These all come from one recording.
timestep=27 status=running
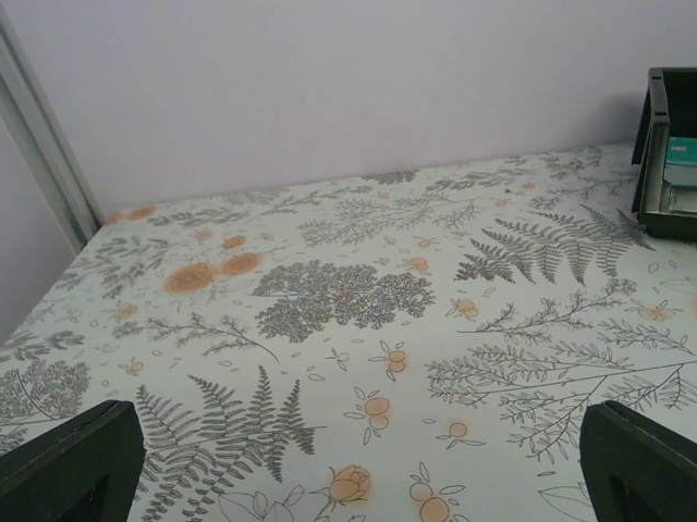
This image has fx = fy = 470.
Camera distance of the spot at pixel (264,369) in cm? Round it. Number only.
28
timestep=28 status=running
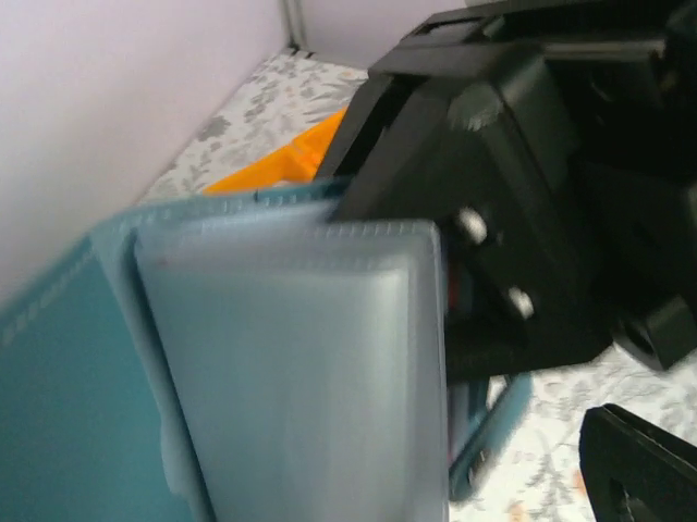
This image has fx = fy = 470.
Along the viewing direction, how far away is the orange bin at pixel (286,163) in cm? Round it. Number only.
56
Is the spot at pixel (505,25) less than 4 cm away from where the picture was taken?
no
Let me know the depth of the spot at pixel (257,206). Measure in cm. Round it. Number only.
10
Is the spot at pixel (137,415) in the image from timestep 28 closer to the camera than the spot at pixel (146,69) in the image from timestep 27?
yes
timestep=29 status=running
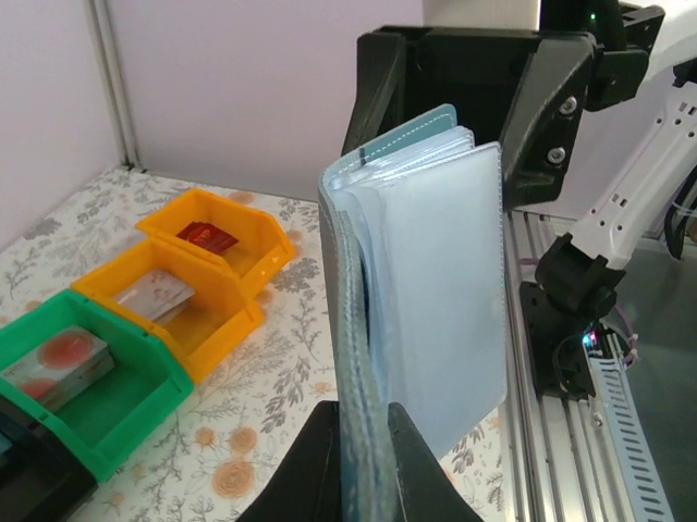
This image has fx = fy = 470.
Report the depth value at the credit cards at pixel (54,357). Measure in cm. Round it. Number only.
49
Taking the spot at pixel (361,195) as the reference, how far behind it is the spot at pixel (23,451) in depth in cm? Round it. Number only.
33
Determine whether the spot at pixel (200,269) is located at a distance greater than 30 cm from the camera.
yes
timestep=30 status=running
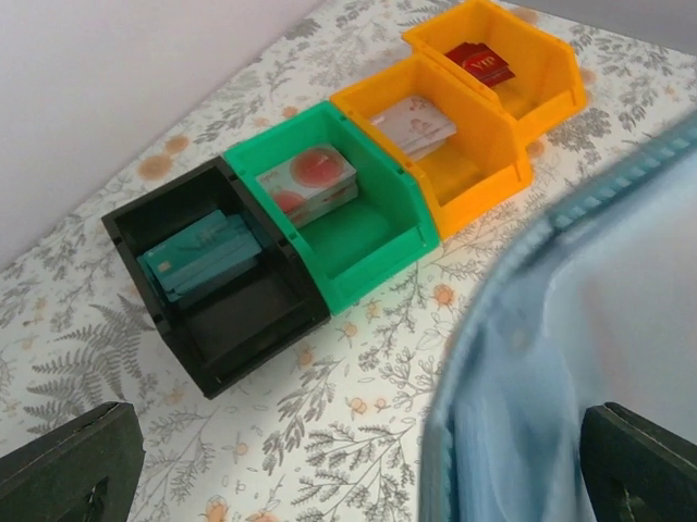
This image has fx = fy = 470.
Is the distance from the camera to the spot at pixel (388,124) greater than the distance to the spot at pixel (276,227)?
yes
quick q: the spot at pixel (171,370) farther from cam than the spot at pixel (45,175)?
no
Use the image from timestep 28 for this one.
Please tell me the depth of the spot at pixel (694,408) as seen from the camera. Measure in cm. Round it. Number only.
43
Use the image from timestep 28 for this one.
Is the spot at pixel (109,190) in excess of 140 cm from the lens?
no
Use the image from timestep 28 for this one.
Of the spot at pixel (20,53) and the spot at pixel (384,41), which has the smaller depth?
spot at pixel (20,53)
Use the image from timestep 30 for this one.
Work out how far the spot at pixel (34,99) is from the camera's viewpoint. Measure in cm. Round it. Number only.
44
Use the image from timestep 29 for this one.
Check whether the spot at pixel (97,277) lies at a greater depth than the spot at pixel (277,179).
no
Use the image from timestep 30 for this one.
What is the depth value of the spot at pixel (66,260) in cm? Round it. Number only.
49
